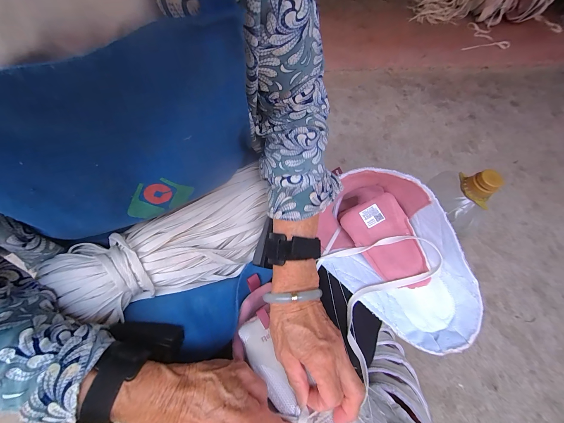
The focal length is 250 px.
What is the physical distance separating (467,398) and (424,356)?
0.126 m

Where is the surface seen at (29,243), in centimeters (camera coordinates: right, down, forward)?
(-23.3, 3.0, 22.9)

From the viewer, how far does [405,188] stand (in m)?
0.311

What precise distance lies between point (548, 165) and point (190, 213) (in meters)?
1.345

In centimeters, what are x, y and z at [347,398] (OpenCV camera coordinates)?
(6.3, 18.0, 23.9)

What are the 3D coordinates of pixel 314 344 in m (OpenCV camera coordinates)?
(0.030, 0.126, 0.235)

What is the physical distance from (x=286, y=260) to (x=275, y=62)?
0.190 m

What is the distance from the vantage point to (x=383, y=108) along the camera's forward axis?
1.054 metres

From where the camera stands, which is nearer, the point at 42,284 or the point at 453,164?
the point at 42,284

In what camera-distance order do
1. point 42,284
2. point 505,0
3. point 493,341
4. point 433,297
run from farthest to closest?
point 505,0
point 493,341
point 433,297
point 42,284

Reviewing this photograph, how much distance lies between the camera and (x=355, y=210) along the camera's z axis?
355 mm

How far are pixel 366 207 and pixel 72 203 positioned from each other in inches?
12.91

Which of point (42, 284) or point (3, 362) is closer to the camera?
point (3, 362)

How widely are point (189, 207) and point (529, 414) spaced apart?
0.921m

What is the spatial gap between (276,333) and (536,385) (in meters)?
0.813

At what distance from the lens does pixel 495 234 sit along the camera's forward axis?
0.790m

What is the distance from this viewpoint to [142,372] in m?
0.211

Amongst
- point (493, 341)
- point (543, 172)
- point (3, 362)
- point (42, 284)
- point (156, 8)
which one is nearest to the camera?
point (156, 8)

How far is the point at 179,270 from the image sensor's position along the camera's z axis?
0.956 ft

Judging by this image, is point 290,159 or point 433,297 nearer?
point 290,159

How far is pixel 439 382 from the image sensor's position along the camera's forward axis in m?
0.615

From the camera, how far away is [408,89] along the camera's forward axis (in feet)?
3.616

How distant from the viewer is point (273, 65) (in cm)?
22.1
